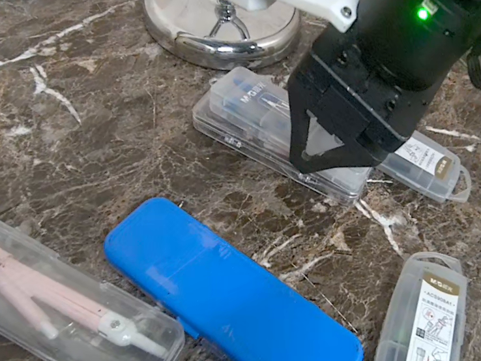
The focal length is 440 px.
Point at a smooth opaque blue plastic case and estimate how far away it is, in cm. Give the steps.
Location: (233, 305)
Edges: (208, 341), (262, 268)
Size in the image = sqrt((262 - 208)^2 + (341 - 268)^2) = 91 px
Real size: about 4.8 cm
Depth = focal length * real size / size in the image = 440 * 4.8 / 91 = 23.2 cm
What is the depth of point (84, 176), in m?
0.294
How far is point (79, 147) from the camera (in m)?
0.306
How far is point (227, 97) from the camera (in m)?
0.315
